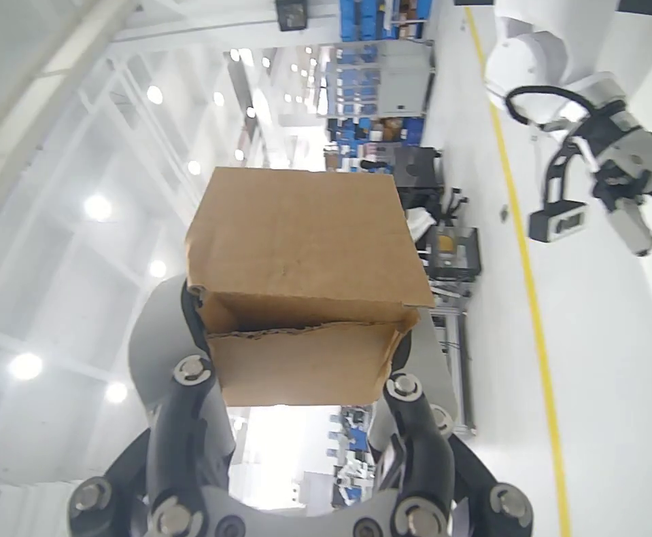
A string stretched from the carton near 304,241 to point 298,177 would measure 0.04 m.
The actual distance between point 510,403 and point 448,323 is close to 1.16 m.
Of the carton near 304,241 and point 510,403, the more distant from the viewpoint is point 510,403.
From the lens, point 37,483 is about 4.32 m away.
